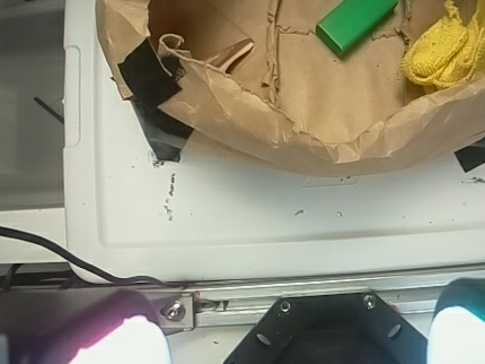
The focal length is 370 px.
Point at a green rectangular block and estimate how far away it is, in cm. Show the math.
Location: (364, 8)
Opposite edges: (343, 1), (369, 31)
Size in the image = √((369 − 343)² + (31 − 1)²) = 40 px
Physical size ≈ 3.0 cm
Distance = focal length × physical size / size in the image = 370 × 3.0 / 40 = 27.8 cm
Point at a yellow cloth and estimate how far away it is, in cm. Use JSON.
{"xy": [450, 52], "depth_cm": 24.7}
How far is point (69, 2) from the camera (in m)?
0.300
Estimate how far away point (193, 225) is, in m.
0.285
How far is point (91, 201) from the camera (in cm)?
28.8
